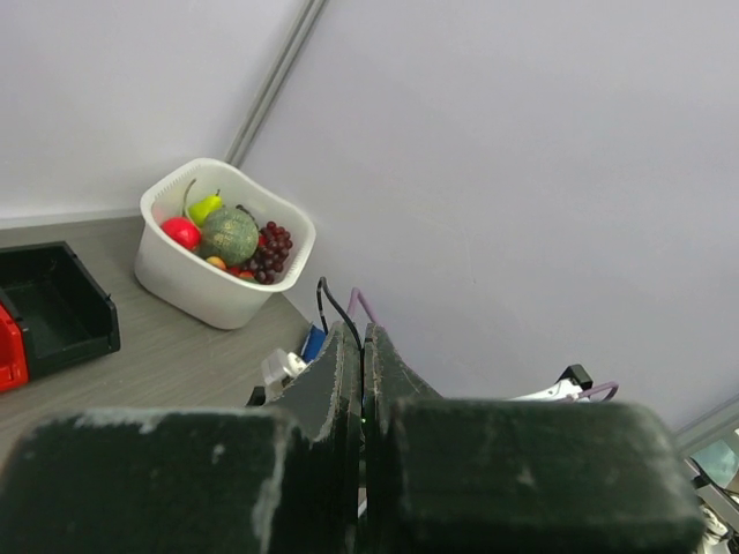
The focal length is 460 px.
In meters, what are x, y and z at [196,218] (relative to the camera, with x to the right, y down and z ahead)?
(-0.359, -0.126, 0.934)

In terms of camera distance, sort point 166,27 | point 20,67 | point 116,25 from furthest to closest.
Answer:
1. point 166,27
2. point 116,25
3. point 20,67

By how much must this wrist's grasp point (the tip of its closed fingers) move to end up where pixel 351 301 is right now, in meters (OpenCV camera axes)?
(-0.037, 0.029, 0.819)

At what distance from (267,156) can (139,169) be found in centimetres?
27.0

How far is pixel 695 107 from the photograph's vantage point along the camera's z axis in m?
0.647

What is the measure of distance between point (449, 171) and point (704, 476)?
719 millimetres

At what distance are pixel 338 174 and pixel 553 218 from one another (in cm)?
43.4

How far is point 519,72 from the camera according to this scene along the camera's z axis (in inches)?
29.41

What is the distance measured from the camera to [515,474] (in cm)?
3.1

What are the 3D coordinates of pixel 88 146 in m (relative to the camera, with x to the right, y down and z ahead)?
(-0.479, -0.227, 0.761)

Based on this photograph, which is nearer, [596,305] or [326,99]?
[596,305]

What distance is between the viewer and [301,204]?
39.73 inches

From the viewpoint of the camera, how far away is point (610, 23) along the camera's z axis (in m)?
0.675

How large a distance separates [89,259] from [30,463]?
87.0cm

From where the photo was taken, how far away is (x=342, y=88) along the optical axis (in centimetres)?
90.4

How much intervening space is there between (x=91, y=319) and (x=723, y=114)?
0.951 metres

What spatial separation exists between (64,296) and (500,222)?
718mm

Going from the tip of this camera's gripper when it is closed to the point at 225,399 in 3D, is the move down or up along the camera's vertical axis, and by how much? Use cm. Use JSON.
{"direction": "down", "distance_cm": 17.6}

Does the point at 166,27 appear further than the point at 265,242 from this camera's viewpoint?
No

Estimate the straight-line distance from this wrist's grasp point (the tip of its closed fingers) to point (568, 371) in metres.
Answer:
0.512

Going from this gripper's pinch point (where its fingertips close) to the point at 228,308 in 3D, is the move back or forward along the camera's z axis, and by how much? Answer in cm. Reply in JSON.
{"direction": "forward", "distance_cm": 63.2}

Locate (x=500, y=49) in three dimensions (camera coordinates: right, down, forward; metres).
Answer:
(0.218, -0.387, 0.753)

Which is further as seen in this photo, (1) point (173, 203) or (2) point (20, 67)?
(1) point (173, 203)

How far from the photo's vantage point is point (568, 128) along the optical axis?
72.9 centimetres

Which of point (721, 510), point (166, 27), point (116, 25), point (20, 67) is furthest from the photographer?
point (721, 510)

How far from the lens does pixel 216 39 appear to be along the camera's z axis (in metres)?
0.795

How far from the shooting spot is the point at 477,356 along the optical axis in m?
0.889
